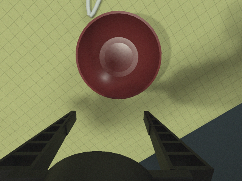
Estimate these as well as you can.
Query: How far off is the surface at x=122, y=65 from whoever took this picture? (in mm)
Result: about 237 mm
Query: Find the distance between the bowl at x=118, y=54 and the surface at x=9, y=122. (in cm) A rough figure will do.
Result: about 26 cm
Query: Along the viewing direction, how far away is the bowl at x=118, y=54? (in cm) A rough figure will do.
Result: about 23 cm
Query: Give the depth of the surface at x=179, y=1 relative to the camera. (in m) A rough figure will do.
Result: about 0.21 m
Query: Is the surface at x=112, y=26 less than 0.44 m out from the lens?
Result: yep
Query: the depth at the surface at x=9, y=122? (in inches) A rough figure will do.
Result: about 11 in
